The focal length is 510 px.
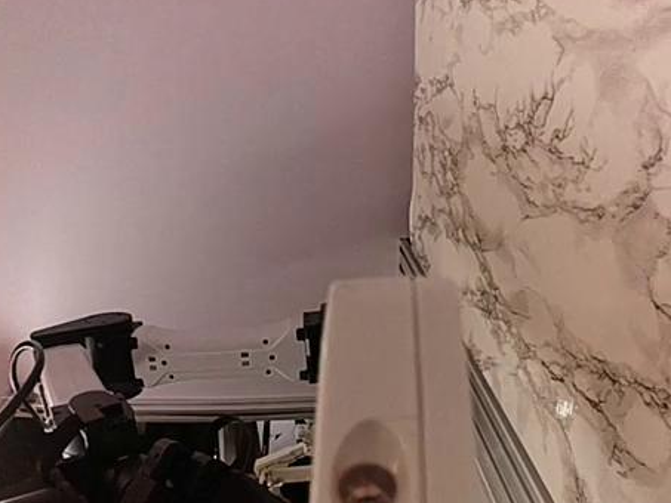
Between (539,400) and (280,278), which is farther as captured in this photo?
(280,278)

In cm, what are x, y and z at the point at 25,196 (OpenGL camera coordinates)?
(-49.5, 9.0, -71.2)

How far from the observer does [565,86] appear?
24.6 centimetres

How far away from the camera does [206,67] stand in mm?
662

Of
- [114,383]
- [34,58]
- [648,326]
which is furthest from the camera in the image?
[34,58]

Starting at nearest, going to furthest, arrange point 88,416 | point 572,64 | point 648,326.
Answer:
point 648,326, point 572,64, point 88,416

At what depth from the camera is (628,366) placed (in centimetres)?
19.6

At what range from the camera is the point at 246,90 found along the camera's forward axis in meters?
0.67

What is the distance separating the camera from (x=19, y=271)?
75.3 centimetres

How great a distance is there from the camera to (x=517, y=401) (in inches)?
12.85

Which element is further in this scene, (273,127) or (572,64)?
(273,127)

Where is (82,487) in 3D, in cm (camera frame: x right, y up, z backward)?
(-14.6, -13.2, -24.5)

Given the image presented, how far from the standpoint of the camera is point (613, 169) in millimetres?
205

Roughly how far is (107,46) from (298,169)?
0.34 metres

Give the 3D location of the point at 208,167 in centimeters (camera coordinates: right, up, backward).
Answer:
(-18.3, 11.9, -71.0)

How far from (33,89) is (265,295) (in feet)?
1.60

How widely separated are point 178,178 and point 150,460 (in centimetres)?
57.6

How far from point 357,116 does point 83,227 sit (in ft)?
1.48

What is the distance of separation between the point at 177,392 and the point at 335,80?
0.58m

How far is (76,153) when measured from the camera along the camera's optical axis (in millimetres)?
693

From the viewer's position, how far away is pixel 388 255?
0.76 meters

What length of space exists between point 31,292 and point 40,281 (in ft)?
0.10
